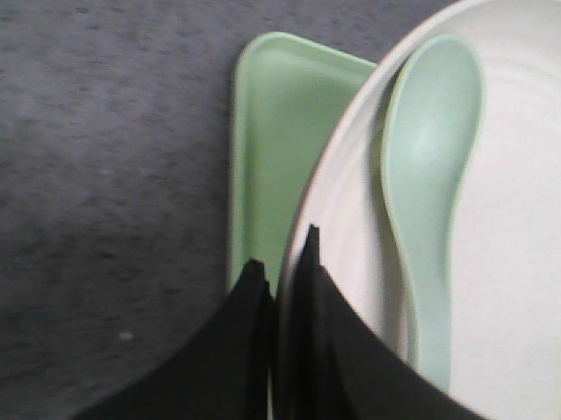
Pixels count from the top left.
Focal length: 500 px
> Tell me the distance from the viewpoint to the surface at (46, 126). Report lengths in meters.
Measured from the camera, the surface at (46, 126) is 0.205 meters away.
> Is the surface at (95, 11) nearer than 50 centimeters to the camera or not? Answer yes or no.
Yes
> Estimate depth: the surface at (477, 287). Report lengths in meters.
The surface at (477, 287) appears at a camera distance of 0.182 meters.
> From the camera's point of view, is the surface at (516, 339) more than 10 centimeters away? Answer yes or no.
Yes
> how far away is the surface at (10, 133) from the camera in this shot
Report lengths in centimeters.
The range from the camera to the surface at (10, 133) is 19.7 centimeters.
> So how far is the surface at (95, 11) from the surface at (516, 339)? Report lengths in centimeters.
The estimated distance from the surface at (516, 339) to the surface at (95, 11) is 22.7 centimeters.
